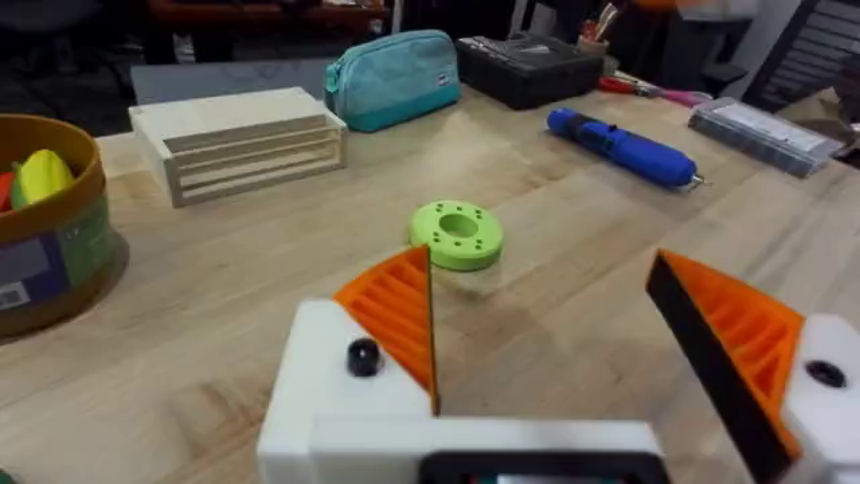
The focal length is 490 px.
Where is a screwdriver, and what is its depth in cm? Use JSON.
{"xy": [634, 152], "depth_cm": 62.6}
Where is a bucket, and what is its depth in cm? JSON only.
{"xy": [58, 239], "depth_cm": 29.9}
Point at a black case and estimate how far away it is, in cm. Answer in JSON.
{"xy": [530, 69], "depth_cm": 73.6}
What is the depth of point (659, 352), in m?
0.397
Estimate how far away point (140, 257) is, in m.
0.396
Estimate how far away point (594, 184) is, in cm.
60.9
